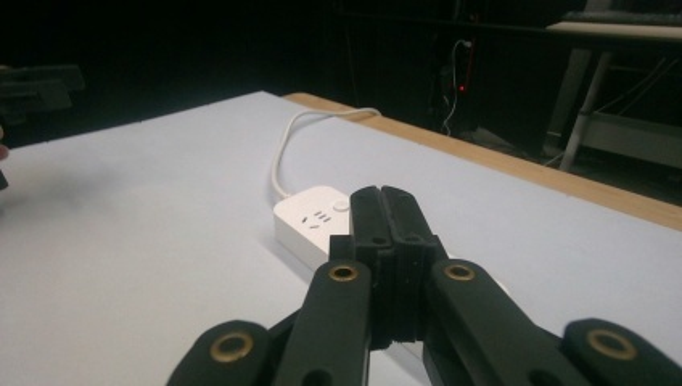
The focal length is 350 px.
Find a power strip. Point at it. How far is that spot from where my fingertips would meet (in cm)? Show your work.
Where the fingertips would meet: pixel (368, 213), depth ≈ 11.2 cm
Power strip: pixel (314, 221), depth ≈ 30.3 cm
Forward = object depth - fingertip depth = 30.3 - 11.2 = 19.1 cm
Right of the fingertips ≈ -3.1 cm
Down from the fingertips ≈ 1.8 cm
Straight-line distance = √(forward² + right² + down²) = √(19.1² + (-3.1)² + 1.8²) = 19.4 cm
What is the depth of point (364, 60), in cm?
156.4
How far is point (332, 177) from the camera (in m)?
0.433
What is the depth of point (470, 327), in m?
0.055
